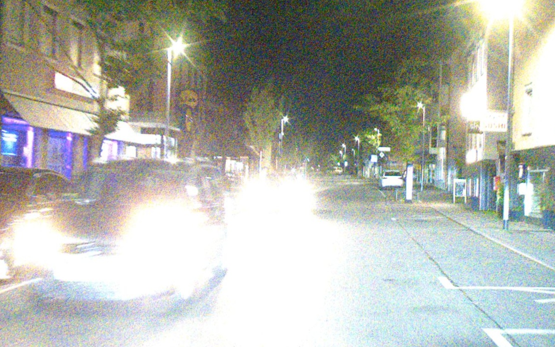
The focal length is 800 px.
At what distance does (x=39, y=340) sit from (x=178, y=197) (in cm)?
324

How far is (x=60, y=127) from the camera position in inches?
976

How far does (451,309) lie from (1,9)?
1706cm

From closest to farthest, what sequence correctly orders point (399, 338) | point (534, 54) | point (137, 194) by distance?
point (399, 338) → point (137, 194) → point (534, 54)

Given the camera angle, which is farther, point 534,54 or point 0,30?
point 534,54

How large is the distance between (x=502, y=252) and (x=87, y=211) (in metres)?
8.92

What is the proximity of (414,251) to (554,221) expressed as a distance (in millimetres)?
7191

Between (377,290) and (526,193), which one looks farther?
(526,193)

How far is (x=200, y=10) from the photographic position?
53.5 feet

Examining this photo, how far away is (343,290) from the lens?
10.7 meters

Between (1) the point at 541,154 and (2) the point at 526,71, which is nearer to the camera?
(1) the point at 541,154

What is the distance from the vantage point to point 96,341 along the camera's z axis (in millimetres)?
7545

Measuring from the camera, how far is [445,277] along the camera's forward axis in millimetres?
11931

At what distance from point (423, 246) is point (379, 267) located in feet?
12.7

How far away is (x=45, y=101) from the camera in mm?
25050

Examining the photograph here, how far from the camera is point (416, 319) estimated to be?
854cm

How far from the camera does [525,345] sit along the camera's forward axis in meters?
7.20

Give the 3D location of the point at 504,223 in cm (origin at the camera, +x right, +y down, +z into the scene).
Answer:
(689, 146, 2392)

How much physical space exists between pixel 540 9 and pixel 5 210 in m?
18.2

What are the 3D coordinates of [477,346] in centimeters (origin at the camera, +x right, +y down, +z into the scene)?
(180, 149, 713)

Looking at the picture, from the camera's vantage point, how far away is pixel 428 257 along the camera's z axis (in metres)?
14.7

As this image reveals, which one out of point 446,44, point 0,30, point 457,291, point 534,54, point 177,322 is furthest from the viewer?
point 446,44

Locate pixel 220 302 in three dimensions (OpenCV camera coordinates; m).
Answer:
(-0.68, 1.47, 9.76)
